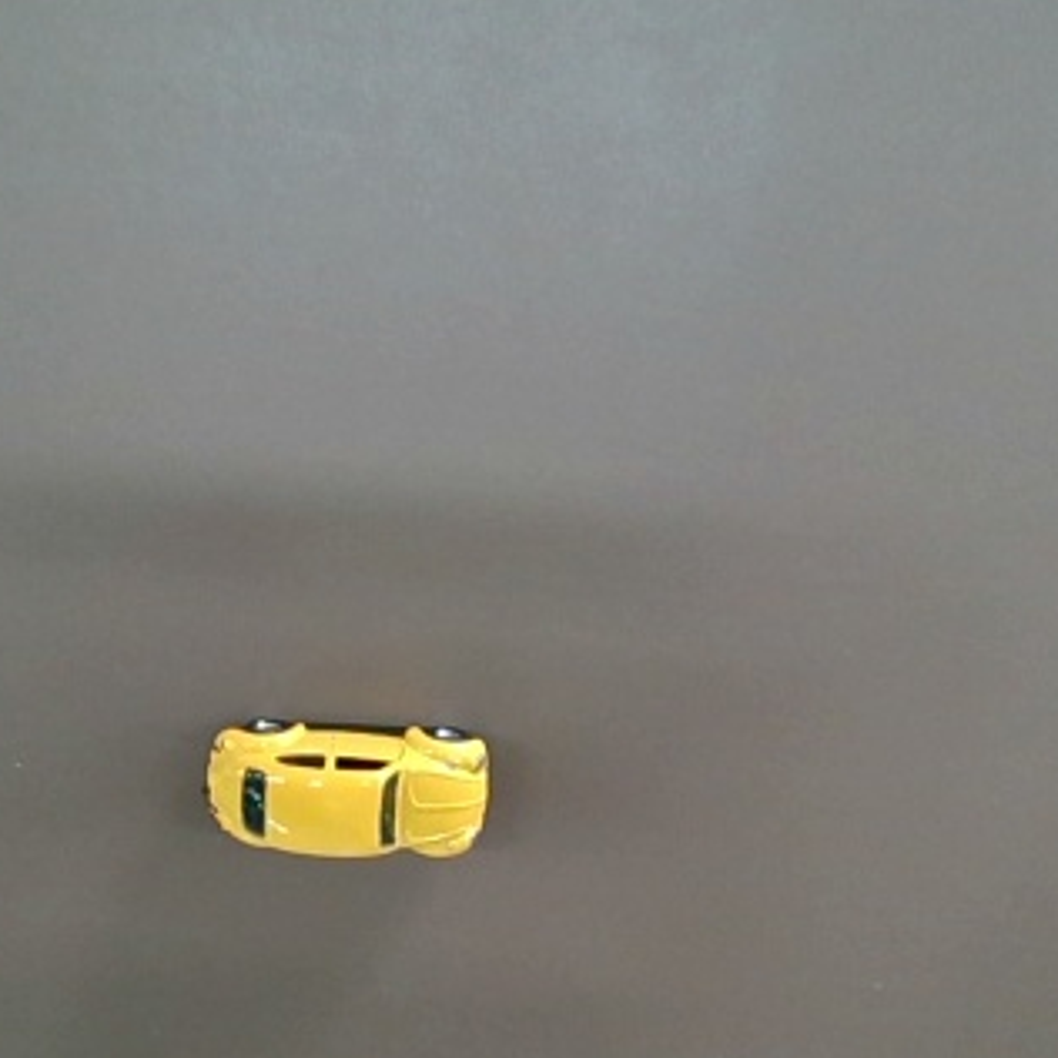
What's the physical length of the car? No need to be exact.

My estimate is 105 millimeters.

I want to know how far the car is from the camera. No need to be exact.

Depth: 467 millimeters.

How wide is the car, so I know how far to open the claw? No need to be exact.

Roughly 48 millimeters.

